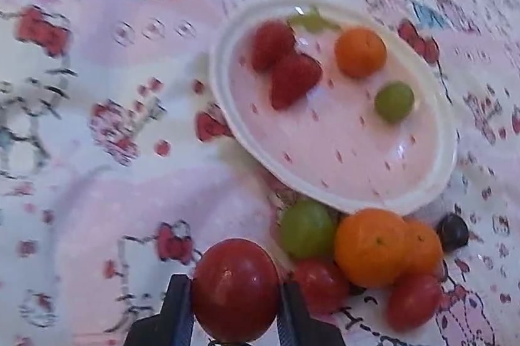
Prompt: Where in the image do you see the pink cartoon-cat bedspread, and how far from the camera (in mm)? Write 'unknown' for anything that's not in the picture.
Response: <12, 144>, 206 mm

Prompt: How far is the green grape at <307, 228> from me, looking through this camera? A rough figure will do. Reply in plain English. Write 'unknown' for anything that's not in the picture.
Response: Maybe 206 mm.

Prompt: how wide the red tomato at <235, 289> is? A rough figure will do. Reply in plain English. Write 'unknown' for anything that's not in the picture.
Response: Close to 27 mm.

Prompt: Where in the image do you see the white-rimmed pink plate, and how far from the camera (in mm)? Write 'unknown' for anything that's not in the picture.
Response: <438, 117>, 279 mm

